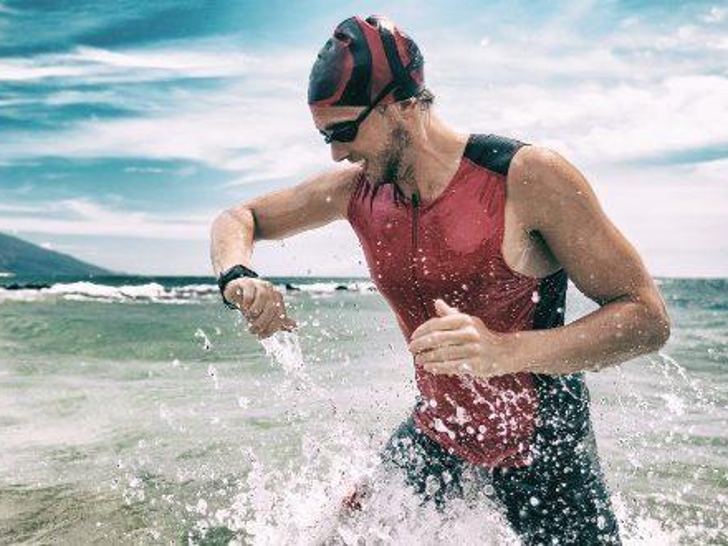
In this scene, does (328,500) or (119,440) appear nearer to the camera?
(328,500)

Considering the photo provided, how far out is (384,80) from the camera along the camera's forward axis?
7.83 ft

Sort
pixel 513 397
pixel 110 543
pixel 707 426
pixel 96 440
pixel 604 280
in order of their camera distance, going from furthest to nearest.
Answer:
pixel 707 426 > pixel 96 440 > pixel 110 543 > pixel 513 397 > pixel 604 280

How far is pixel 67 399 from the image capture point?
9464 mm

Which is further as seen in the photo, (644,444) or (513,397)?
(644,444)

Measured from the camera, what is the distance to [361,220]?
278 centimetres

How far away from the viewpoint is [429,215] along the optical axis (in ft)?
8.15

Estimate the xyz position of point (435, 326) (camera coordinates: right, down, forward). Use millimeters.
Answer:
(177, 133, 1916)

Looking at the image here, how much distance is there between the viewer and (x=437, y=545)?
326 cm

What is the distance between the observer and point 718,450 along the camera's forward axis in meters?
7.34

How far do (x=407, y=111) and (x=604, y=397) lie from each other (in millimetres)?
8638

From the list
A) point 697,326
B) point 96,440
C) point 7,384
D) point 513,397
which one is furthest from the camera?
point 697,326

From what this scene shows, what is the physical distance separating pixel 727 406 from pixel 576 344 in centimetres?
877

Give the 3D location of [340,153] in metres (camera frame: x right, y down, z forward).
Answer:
(-0.08, -0.39, 2.48)

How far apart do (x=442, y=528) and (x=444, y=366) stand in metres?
1.48

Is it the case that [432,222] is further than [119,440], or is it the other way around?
[119,440]

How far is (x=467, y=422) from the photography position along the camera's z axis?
9.36ft

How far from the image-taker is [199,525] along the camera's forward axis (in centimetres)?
496

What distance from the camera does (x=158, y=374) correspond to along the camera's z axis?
479 inches

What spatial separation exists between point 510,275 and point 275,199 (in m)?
1.23

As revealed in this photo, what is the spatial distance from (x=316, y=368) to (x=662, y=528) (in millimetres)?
8463

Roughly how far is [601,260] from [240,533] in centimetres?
337

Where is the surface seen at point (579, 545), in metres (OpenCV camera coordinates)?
(0.79, 1.00, 2.86)
